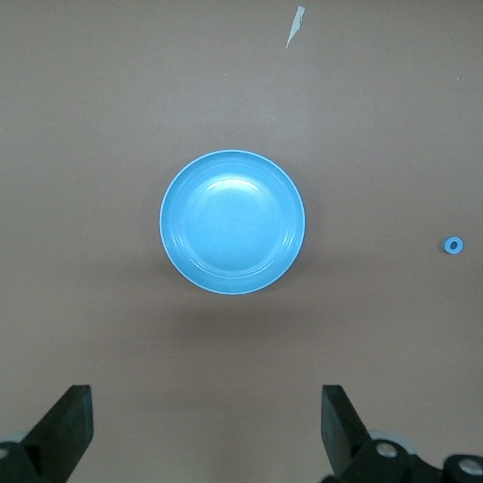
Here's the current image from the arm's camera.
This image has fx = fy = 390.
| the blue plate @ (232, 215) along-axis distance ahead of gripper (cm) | 38.9 |
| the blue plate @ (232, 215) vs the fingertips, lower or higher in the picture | higher |
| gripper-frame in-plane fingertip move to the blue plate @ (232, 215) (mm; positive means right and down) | [+10, -70] |
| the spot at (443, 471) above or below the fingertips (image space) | below |
